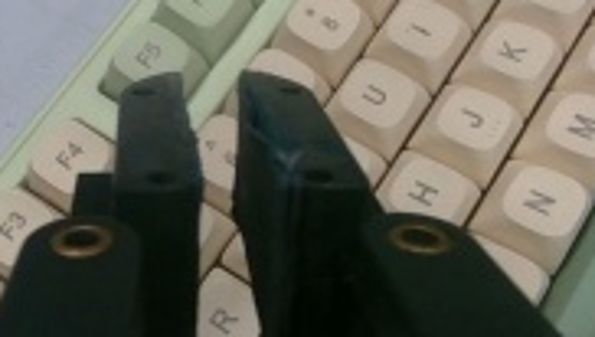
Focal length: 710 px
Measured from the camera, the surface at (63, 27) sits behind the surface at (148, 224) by 0.125 metres.
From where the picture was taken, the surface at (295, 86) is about 0.114 metres away.
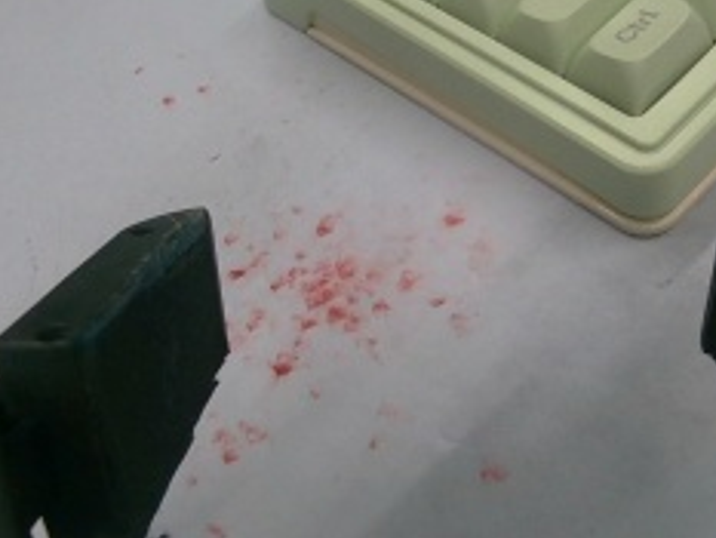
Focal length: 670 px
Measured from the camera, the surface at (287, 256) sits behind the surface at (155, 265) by 0.075 metres.
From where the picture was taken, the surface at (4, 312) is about 0.191 metres away.
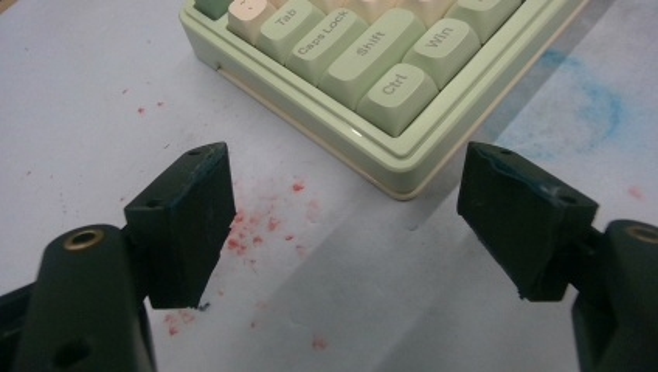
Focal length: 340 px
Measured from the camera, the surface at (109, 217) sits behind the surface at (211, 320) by 0.034 metres.
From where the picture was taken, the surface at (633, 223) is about 0.071 metres away.
